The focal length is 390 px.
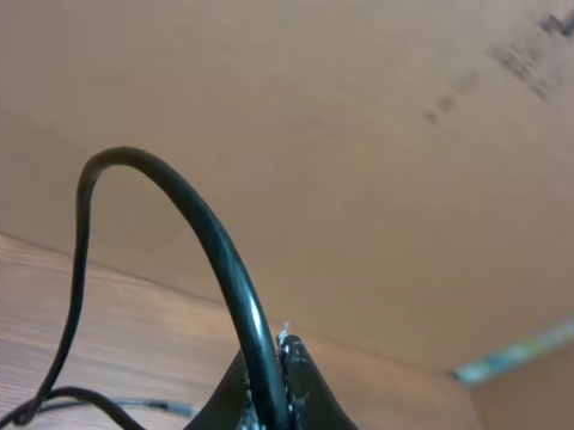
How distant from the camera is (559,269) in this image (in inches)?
29.36

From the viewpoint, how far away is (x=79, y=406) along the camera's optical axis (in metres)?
0.530

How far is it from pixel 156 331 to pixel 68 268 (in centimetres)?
18.1

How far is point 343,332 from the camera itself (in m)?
0.868

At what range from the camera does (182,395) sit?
0.620 m

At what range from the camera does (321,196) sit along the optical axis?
1.956 feet

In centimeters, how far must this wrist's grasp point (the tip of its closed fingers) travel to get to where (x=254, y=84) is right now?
42.2

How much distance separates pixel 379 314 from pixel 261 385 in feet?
2.638

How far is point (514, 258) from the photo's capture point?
2.358 feet

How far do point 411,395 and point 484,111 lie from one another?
697mm

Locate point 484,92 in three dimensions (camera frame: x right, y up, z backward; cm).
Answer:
(24.9, 15.4, -49.0)

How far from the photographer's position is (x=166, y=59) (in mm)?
442

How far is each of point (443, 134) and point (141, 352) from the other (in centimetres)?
56.8

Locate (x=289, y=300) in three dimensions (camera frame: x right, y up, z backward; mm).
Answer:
(6, -170, -775)

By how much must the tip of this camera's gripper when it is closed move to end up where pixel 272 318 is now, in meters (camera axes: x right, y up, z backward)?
(-0.029, -0.183, -0.719)

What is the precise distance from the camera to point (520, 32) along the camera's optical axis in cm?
44.2

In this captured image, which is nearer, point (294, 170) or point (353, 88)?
point (353, 88)

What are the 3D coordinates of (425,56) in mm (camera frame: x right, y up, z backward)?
(162, 186, -457)

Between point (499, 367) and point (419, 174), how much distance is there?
2.351 feet

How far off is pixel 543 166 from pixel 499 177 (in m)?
0.062

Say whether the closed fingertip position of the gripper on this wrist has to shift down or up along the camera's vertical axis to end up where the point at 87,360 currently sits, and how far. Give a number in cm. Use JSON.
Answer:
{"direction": "down", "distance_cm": 18.4}

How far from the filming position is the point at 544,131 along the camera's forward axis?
532 mm

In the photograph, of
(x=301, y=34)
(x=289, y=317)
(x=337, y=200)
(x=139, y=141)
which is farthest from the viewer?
(x=289, y=317)

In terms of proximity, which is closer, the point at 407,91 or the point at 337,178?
the point at 407,91

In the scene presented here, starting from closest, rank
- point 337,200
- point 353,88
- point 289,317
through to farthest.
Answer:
point 353,88
point 337,200
point 289,317

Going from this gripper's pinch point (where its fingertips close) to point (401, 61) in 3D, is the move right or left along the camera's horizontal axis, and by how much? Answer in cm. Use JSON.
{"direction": "right", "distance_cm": 13.8}

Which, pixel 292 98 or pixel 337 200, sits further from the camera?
pixel 337 200
